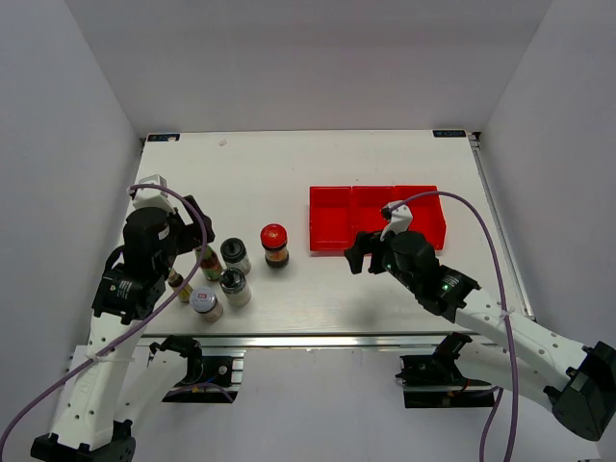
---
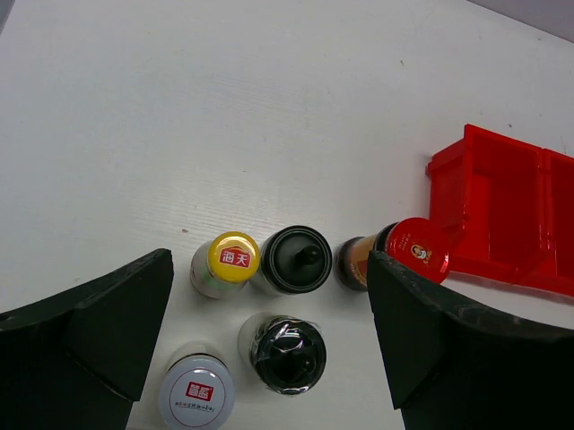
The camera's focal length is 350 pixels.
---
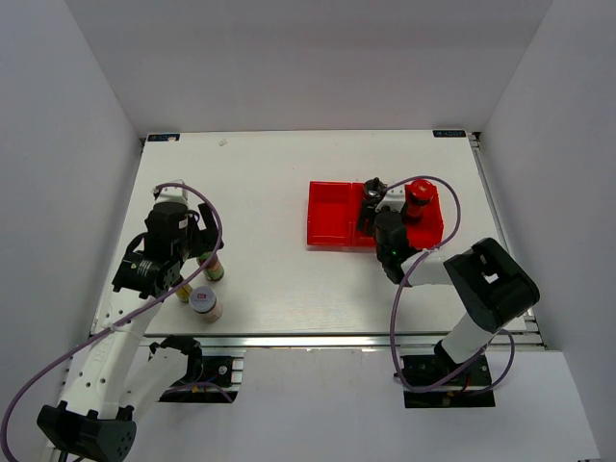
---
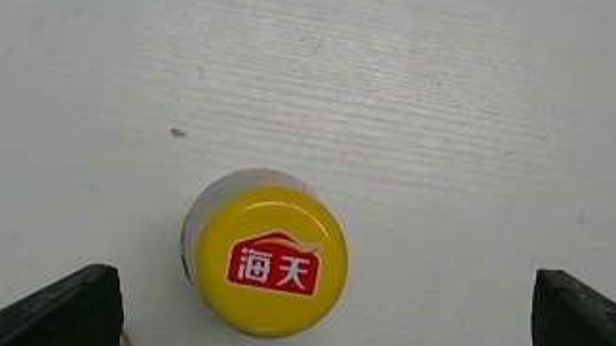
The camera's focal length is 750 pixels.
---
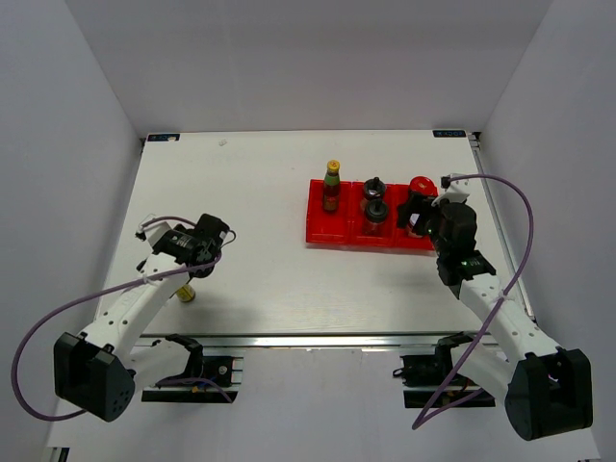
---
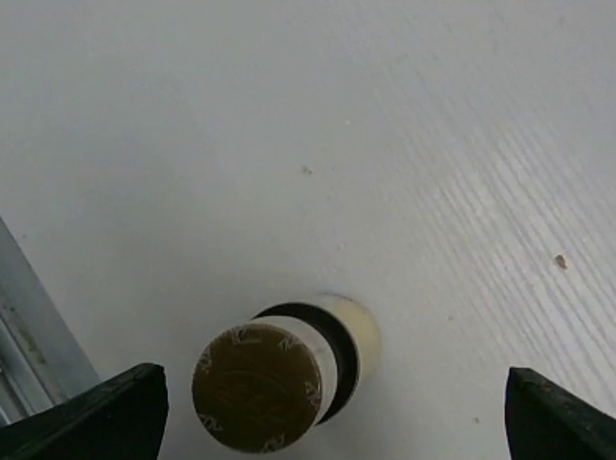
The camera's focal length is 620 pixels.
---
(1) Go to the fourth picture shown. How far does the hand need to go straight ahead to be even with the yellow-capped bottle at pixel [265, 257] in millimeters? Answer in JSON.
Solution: {"result_mm": 9}
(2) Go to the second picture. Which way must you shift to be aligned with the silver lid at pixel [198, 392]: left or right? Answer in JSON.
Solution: {"result": "left"}
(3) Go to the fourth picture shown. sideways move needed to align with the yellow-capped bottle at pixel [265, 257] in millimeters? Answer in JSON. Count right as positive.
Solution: {"right_mm": -12}
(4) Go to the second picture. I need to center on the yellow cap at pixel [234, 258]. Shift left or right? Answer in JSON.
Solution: {"result": "left"}
